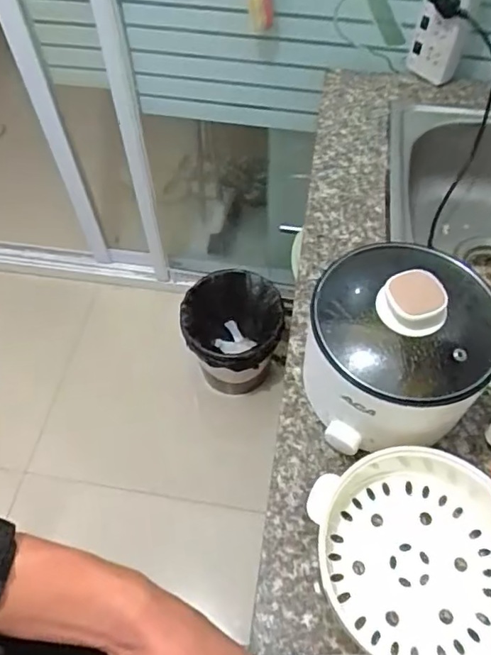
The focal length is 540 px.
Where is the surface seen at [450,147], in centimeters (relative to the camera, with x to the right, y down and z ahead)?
(33.2, -29.3, 85.8)

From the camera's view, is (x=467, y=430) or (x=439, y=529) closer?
(x=439, y=529)

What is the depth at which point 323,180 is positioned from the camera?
0.760m

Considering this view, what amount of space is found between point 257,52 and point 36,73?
1.625 feet

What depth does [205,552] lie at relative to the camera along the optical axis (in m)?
1.273

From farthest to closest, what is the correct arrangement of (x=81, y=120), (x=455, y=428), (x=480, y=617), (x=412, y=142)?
(x=81, y=120) → (x=412, y=142) → (x=455, y=428) → (x=480, y=617)

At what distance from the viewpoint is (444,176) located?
2.946ft

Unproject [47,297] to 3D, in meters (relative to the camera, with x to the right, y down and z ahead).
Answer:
(-0.604, -0.092, 1.645)

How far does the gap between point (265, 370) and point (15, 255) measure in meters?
0.851

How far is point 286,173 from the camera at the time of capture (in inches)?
52.09

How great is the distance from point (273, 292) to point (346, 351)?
0.745 m

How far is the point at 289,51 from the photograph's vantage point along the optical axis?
36.86 inches

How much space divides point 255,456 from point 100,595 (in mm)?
1038

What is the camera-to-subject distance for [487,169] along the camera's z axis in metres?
0.883

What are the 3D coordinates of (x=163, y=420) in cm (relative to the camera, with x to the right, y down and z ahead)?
(-22.3, 25.1, 148.2)

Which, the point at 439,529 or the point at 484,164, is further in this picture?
the point at 484,164

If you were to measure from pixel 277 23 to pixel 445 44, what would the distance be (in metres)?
0.278

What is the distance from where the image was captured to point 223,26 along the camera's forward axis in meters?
0.914

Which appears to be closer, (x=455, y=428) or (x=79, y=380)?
(x=455, y=428)

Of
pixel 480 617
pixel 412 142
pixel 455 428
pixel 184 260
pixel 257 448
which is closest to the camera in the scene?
pixel 480 617

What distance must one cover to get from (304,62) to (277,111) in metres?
0.110

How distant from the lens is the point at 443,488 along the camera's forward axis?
518 mm

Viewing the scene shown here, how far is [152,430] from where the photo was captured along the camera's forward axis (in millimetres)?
1477
